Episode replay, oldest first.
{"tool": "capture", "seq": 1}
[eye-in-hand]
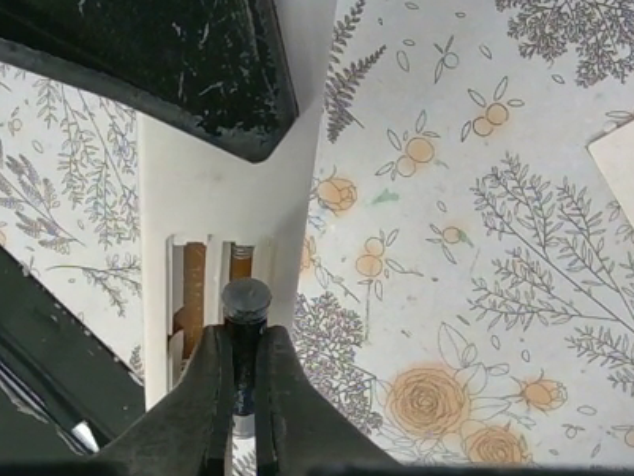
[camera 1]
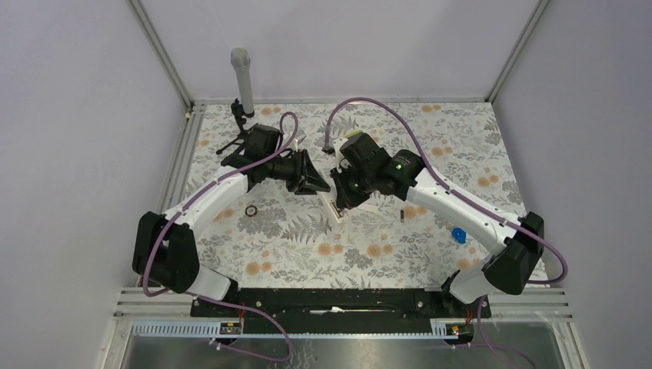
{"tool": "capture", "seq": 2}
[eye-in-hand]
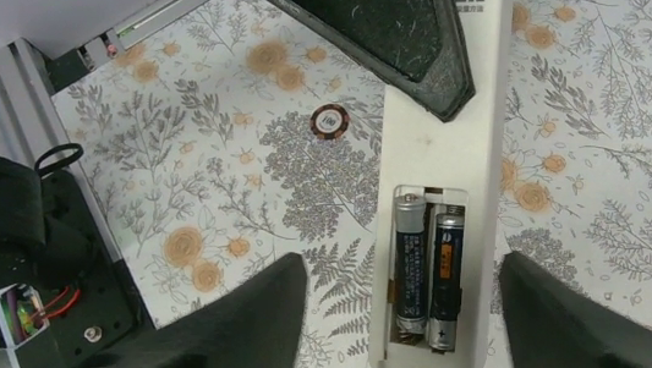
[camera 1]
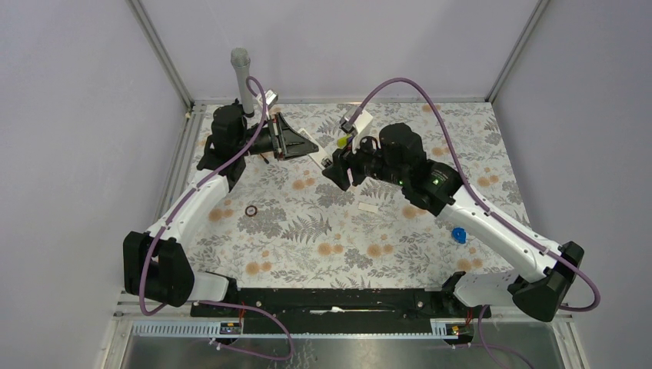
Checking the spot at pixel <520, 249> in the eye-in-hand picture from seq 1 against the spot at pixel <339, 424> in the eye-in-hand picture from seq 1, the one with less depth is the spot at pixel <339, 424> in the eye-in-hand picture from seq 1.
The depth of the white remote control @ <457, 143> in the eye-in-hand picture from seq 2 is 15 centimetres.
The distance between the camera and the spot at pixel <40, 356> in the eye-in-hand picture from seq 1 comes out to 39 centimetres.
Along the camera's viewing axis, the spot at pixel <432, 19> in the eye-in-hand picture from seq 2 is 15 centimetres out.
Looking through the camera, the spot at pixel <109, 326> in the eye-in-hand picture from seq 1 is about 37 centimetres away.
